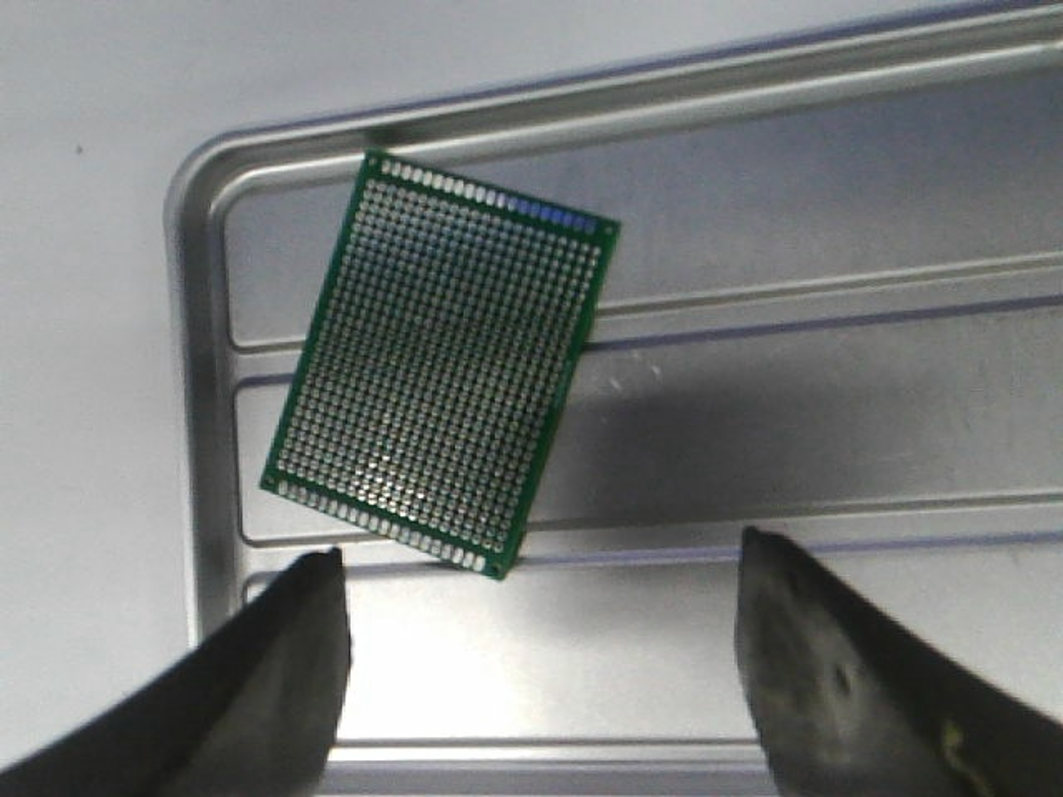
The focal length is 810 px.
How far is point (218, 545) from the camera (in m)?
0.184
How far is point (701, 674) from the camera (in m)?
0.161
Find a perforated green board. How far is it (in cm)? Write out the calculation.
Pixel: (455, 314)
Endpoints: (383, 534), (494, 186)
Size in the image = √((494 − 383)² + (534 − 186)²) = 365 px
Actual size ≈ 7.8 cm
Depth = focal length × actual size / size in the image = 810 × 7.8 / 365 = 17.3 cm
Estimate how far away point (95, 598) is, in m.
0.186
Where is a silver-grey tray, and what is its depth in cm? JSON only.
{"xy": [824, 356], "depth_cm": 15.9}
